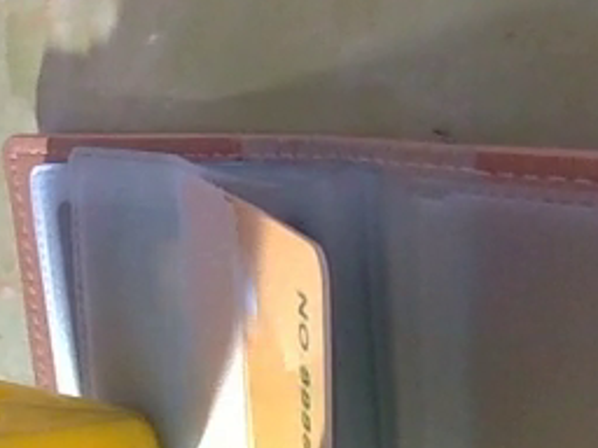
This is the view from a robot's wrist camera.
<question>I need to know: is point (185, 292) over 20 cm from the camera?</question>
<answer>no</answer>
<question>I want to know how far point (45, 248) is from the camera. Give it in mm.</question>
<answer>161 mm</answer>
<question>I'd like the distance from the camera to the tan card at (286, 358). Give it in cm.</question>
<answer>11 cm</answer>
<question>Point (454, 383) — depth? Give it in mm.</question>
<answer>112 mm</answer>
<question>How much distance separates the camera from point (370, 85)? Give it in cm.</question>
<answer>12 cm</answer>
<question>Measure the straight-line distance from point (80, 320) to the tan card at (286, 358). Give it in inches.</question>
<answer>2 in</answer>
